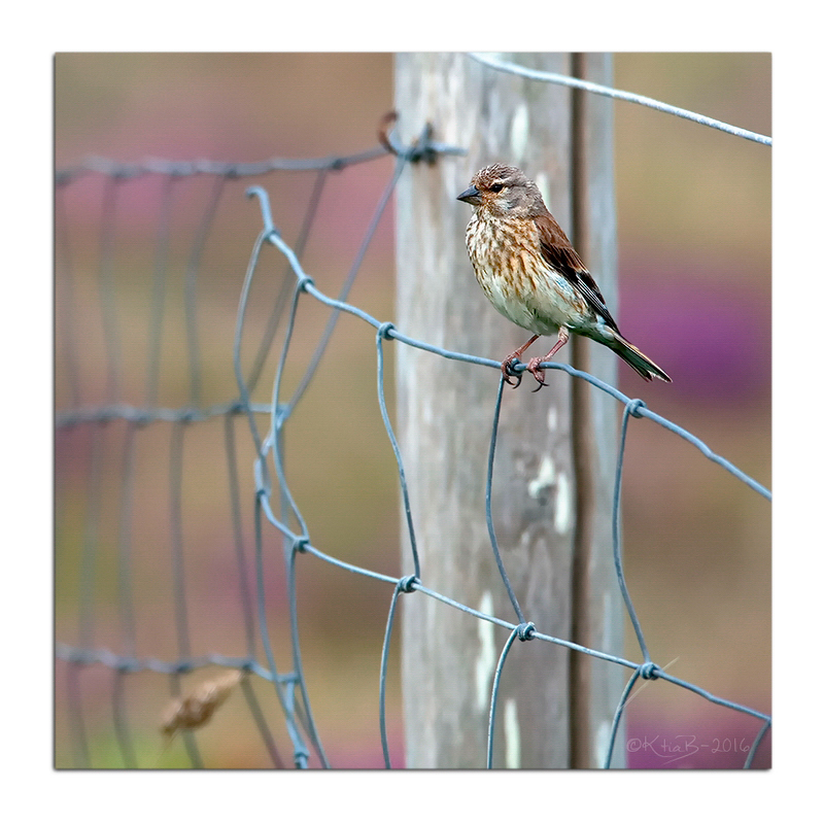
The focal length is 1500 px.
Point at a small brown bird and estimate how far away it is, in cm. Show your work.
Position in the image: (536, 271)
Edge pixels: (472, 178), (667, 382)
Span in the image = √((667 - 472)² + (382 - 178)²) = 282 px
True span ≈ 12.8 cm
Depth = focal length · true span / span in the image = 1500 · 12.8 / 282 = 68.1 cm
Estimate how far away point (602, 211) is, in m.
0.701
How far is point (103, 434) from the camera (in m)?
0.955
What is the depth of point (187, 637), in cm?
96.7
